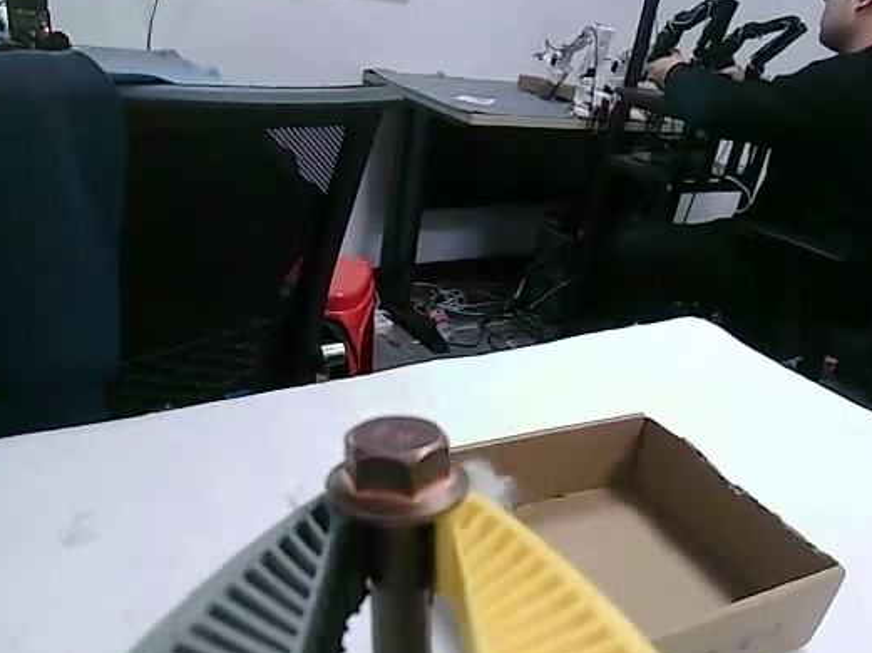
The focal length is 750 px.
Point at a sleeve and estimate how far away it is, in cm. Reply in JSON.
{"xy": [795, 106], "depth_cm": 151.5}
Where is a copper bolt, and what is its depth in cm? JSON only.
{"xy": [397, 481], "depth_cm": 11.1}
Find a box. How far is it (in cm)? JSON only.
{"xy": [717, 581], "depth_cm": 40.5}
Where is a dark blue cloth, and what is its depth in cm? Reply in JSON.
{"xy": [10, 134], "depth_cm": 42.1}
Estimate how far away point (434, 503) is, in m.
0.111
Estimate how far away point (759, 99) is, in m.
1.555
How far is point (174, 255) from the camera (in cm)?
61.4
